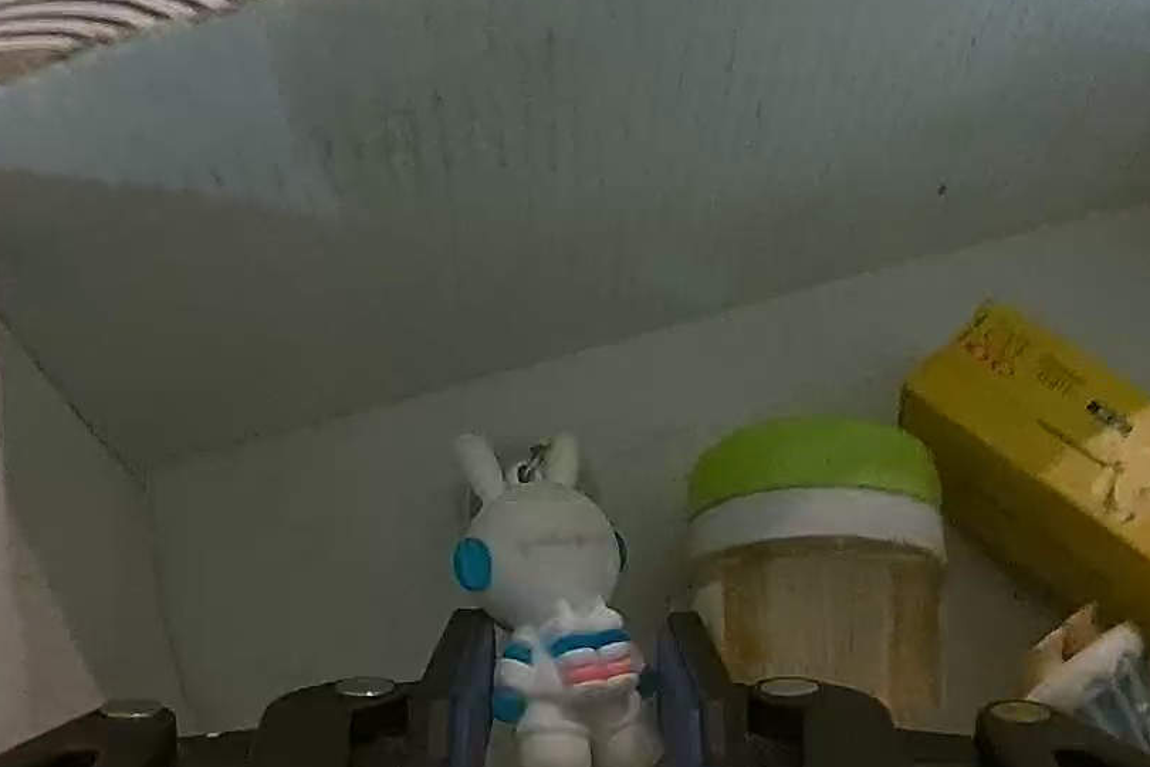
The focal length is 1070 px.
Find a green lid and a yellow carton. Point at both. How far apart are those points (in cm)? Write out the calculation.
Green lid: at (794, 452), depth: about 17.1 cm
Yellow carton: at (1085, 485), depth: about 17.3 cm
Gap in the image plane: about 5.5 cm
Depth gap = 17.3 - 17.1 = 0.2 cm
Straight-line distance = sqrt(gap in the image plane^2 + depth gap^2) = sqrt(5.5^2 + 0.2^2) = 5.5 cm
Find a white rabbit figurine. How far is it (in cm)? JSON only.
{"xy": [541, 554], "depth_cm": 15.0}
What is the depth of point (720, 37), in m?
0.16
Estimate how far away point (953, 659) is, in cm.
19.8
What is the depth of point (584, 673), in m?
0.14
